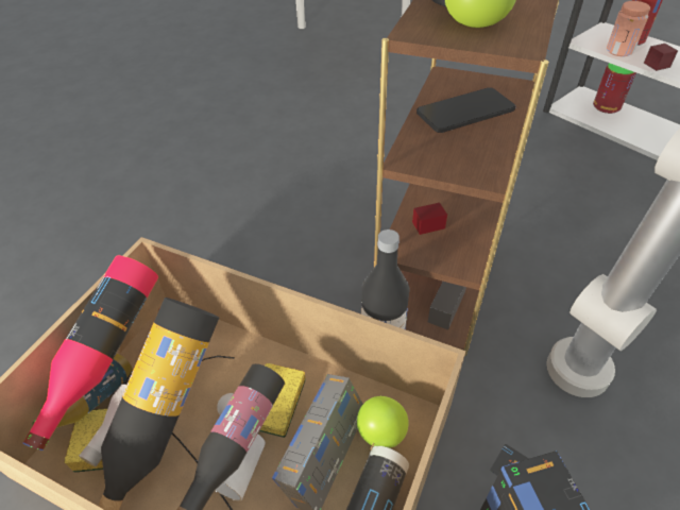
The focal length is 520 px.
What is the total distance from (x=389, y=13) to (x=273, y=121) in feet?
2.730

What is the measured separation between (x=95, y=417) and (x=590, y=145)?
132.0 cm

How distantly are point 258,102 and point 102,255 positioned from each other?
2.261 feet

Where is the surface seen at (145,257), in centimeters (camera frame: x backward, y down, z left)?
(-96.0, 0.5, 35.9)

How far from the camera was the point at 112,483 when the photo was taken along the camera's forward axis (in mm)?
747

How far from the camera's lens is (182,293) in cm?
101.4

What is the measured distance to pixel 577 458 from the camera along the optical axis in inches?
32.44

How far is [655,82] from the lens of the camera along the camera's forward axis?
1.607 meters

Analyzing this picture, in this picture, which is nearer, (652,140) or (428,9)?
(428,9)

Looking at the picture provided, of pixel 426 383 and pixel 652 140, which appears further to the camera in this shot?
pixel 652 140

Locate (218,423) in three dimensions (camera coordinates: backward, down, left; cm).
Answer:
(-73.9, 23.8, 17.2)

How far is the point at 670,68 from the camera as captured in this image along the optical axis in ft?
4.115

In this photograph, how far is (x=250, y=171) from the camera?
1.350 meters

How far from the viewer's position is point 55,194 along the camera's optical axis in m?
1.304

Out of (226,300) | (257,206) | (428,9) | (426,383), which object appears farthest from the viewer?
(257,206)

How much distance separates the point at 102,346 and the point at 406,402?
1.632ft

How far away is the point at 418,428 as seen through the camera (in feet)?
2.824
